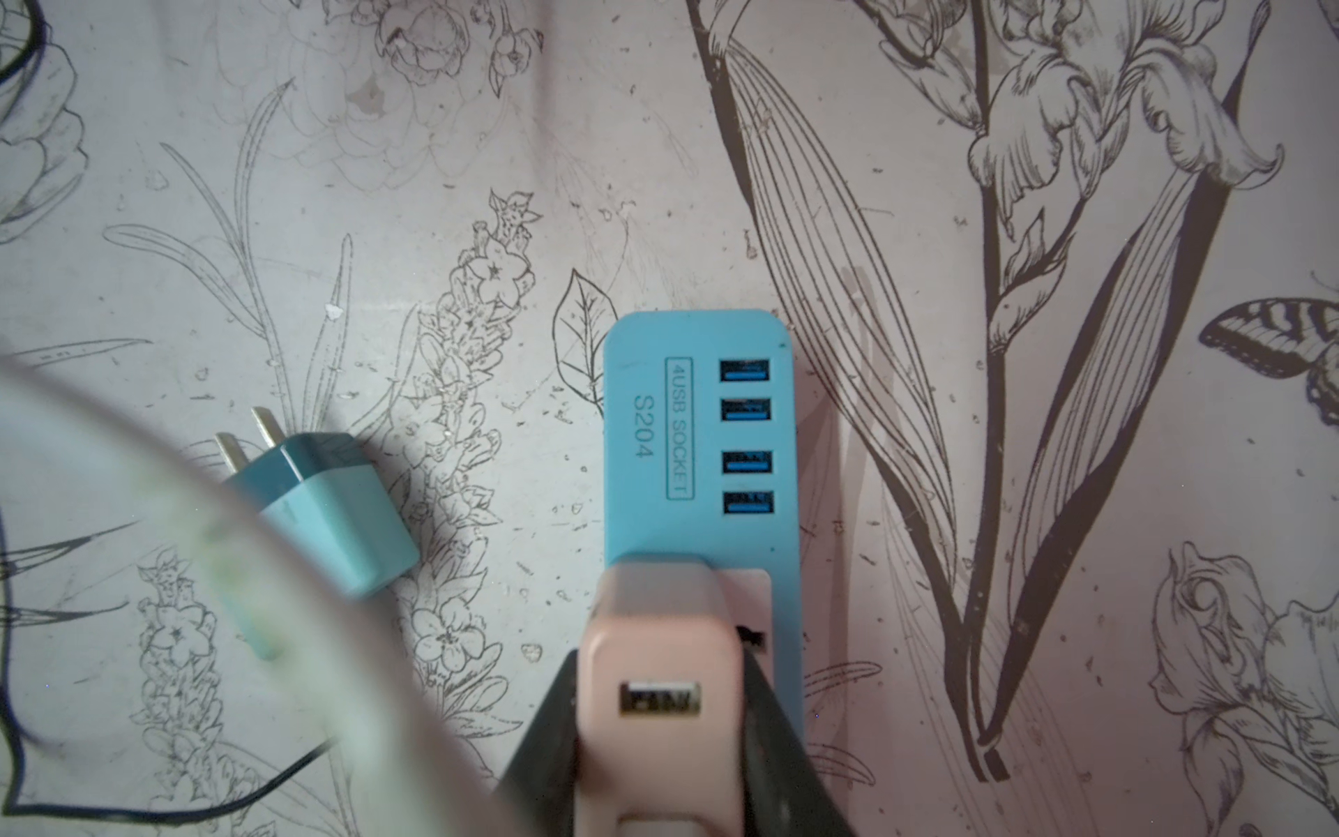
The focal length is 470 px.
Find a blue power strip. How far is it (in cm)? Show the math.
Location: (699, 370)
Endpoints: (606, 527), (798, 522)
Apparent size = sqrt((798 - 606)**2 + (527 - 522)**2) = 192 px
Actual size ~ 4.8 cm
Depth = focal length * actual size / apparent size = 470 * 4.8 / 192 = 11.8 cm
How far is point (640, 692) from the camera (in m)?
0.073
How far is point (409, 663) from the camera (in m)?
0.147
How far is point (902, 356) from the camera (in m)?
0.150
